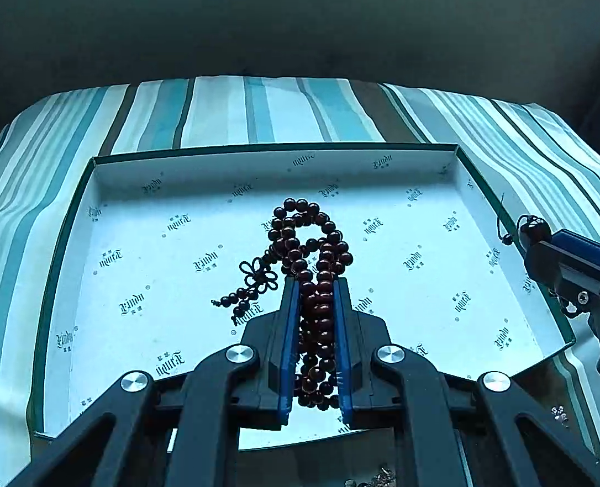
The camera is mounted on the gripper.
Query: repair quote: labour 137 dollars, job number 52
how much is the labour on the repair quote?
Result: the labour is 137 dollars.
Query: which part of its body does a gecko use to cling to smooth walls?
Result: a gecko clings with the pads on its toes.
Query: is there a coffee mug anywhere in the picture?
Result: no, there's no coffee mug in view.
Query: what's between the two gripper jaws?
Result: a bunch of dark brown strung beads is between the jaws.
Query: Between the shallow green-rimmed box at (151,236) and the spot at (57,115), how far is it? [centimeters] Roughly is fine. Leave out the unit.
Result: 29
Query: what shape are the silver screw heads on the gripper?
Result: they're round.
